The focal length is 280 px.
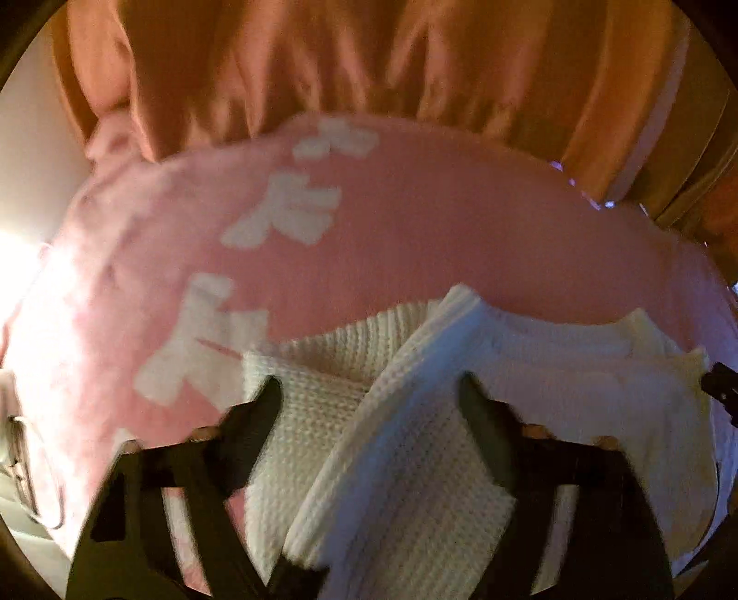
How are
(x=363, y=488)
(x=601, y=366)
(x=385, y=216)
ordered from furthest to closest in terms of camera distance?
(x=385, y=216) → (x=601, y=366) → (x=363, y=488)

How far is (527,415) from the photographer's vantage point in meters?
0.153

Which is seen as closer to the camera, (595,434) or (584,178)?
(595,434)

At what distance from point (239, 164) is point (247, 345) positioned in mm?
229

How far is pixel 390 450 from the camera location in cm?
13.2

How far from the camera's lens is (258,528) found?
0.112 meters

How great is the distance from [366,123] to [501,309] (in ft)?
0.951

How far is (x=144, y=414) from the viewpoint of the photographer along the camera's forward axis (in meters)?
0.143

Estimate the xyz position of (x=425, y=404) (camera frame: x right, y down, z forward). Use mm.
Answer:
(30, 55, 145)

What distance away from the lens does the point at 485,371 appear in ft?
0.550

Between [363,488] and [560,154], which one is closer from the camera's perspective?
[363,488]

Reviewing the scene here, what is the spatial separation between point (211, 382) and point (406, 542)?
15.4cm

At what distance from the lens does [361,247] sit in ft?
0.741

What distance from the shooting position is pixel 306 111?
316 mm

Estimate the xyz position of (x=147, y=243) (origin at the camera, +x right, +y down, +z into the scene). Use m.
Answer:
(-0.226, -0.060, 0.220)

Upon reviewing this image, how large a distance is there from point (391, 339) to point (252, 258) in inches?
5.13

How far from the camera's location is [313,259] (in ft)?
0.713
